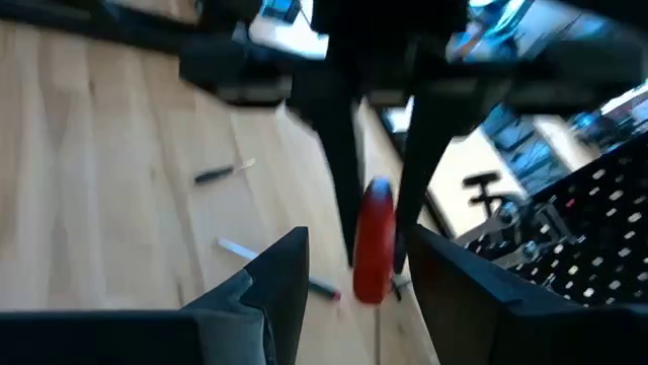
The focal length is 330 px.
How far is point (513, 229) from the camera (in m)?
0.32
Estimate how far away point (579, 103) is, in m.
0.13
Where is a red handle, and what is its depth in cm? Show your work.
Location: (374, 243)
Edge pixels: (356, 239), (394, 242)
Size in pixels = √((394 - 356)² + (242 - 239)²) = 38 px
Actual size ≈ 1.4 cm
Distance from the camera = focal length · actual size / size in pixels = 330 · 1.4 / 38 = 12.2 cm
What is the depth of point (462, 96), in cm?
12.7
